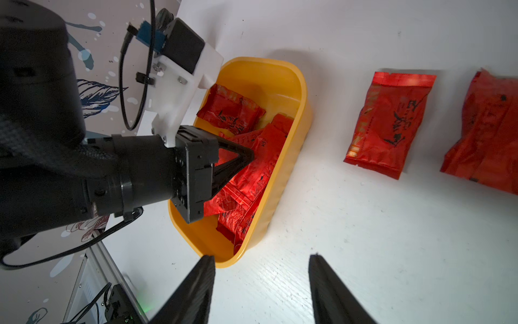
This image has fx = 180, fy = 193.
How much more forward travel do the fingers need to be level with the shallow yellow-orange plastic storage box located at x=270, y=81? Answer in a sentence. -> Moving straight along its axis, the tool tip reaches the level of the shallow yellow-orange plastic storage box located at x=270, y=81 after 9 in.
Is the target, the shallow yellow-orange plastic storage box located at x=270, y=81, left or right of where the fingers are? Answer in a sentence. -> The lateral correction needed for the shallow yellow-orange plastic storage box located at x=270, y=81 is to the right.
